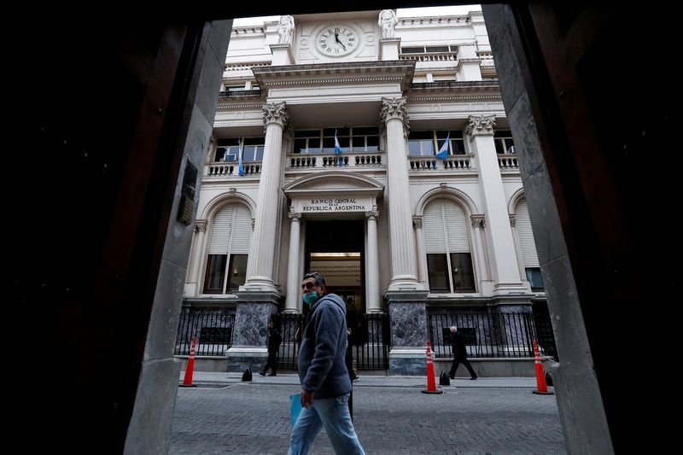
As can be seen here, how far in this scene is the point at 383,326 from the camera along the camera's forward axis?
12.0 m

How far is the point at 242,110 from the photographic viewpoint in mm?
17703

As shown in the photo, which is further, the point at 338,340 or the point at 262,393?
the point at 262,393

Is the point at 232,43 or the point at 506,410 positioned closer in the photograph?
the point at 506,410

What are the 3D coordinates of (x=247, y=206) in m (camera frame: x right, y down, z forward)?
(-4.92, -1.11, 16.44)

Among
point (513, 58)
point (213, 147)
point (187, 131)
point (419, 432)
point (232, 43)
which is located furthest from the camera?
point (232, 43)

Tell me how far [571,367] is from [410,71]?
16167mm

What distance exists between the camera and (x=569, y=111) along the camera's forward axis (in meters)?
1.99

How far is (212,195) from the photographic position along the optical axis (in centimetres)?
1639

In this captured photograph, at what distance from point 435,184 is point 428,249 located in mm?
3354

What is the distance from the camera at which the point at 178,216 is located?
2.51 metres

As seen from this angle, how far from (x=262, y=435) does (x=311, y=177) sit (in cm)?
1188

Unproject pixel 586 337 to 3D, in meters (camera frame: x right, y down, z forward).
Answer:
(1.56, 0.70, 2.01)

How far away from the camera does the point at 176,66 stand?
230cm

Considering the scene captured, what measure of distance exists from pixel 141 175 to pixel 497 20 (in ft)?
11.6

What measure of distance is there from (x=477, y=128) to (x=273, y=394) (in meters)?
15.5

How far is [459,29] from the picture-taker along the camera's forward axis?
21312 millimetres

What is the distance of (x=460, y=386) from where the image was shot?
8953 millimetres

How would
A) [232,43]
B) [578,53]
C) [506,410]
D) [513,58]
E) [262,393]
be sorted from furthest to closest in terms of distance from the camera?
[232,43] → [262,393] → [506,410] → [513,58] → [578,53]

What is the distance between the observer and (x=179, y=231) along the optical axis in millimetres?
2561

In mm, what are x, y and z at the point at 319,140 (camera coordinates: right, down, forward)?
(-1224, -4898, 17734)

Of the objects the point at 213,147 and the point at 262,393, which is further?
the point at 213,147

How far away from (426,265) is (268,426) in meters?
11.4
